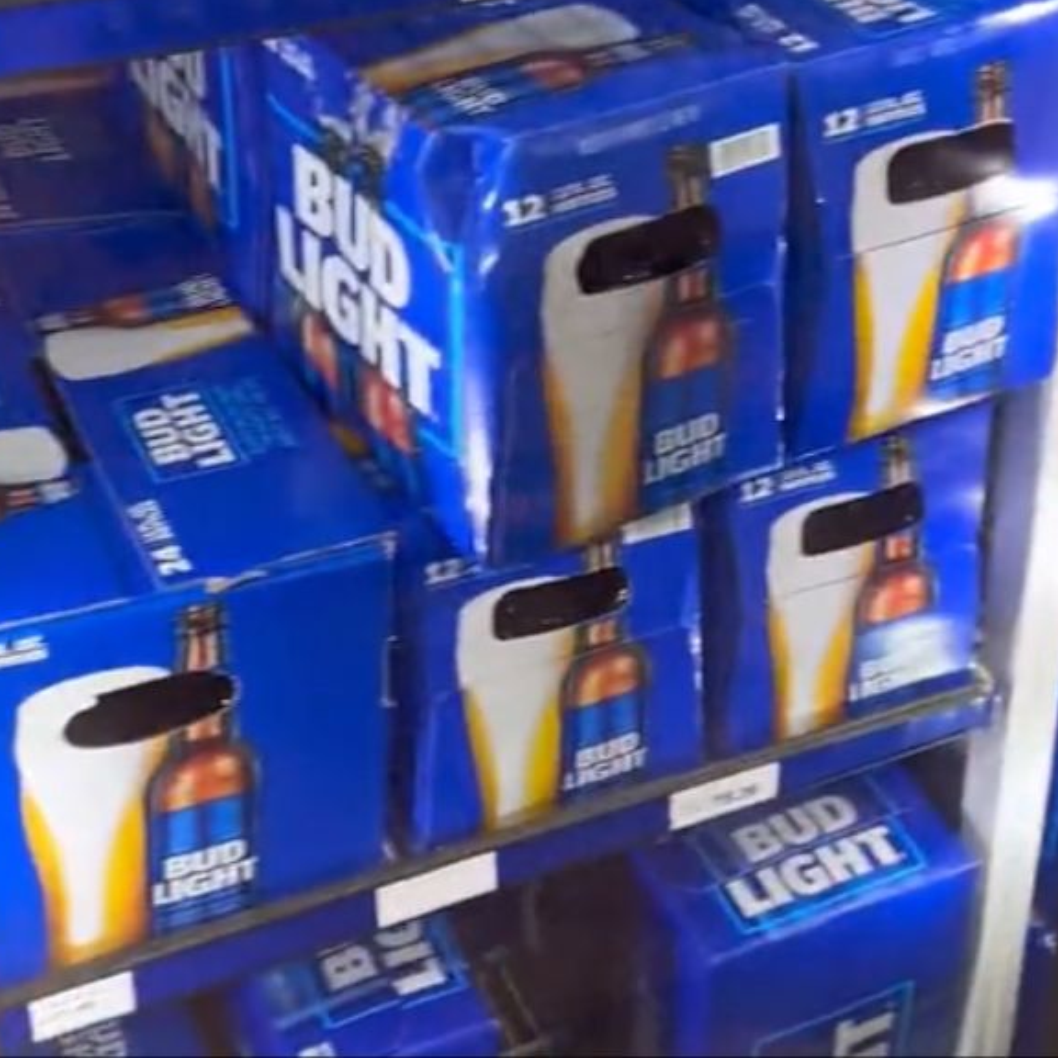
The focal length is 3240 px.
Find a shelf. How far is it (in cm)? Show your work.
Pixel: (506, 851)
Edges: (2, 1018), (990, 702)
Size in pixels = √((990 − 2)² + (1018 − 702)²) = 1037 px
True size ≈ 66.0 cm
Depth = focal length × true size / size in pixels = 3240 × 66.0 / 1037 = 206.2 cm
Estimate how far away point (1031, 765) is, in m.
2.226
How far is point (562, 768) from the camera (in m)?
2.053
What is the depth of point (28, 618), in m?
1.806
